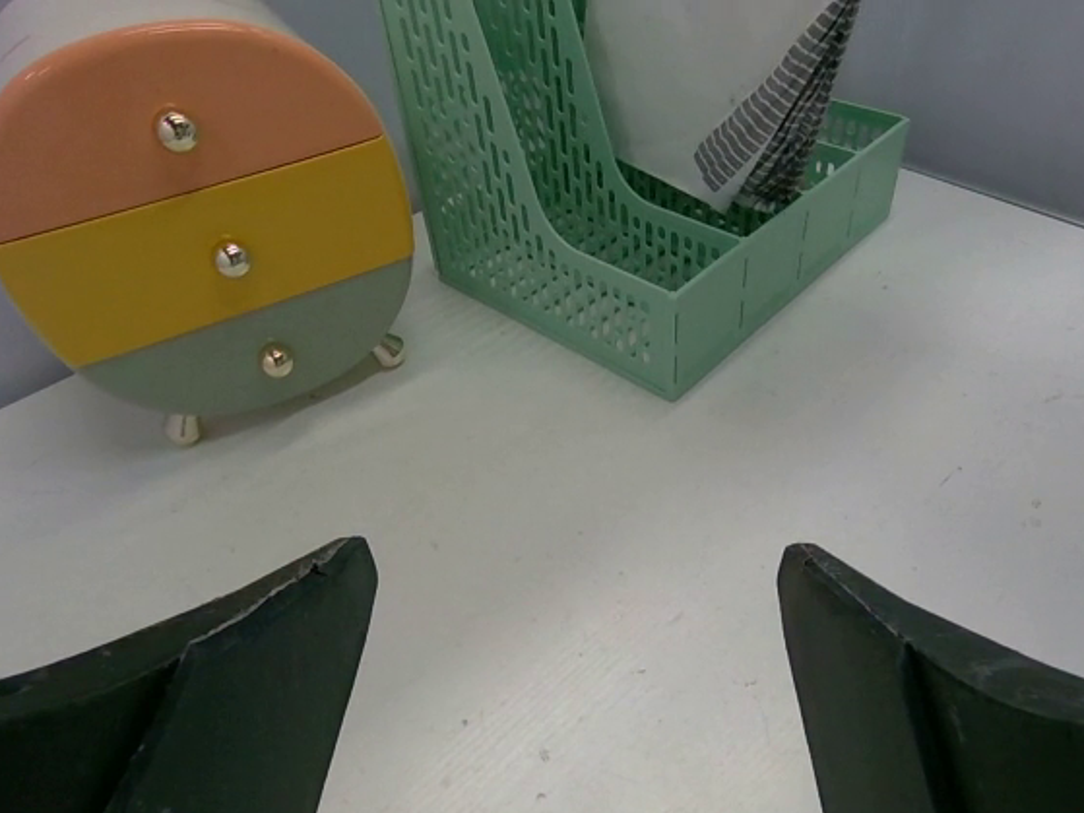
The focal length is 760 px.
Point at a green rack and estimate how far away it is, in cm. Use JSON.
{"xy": [501, 97], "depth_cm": 47.6}
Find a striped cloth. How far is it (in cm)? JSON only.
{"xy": [772, 127], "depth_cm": 49.9}
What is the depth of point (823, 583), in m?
0.121
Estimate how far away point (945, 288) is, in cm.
61.6
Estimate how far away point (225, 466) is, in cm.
51.9
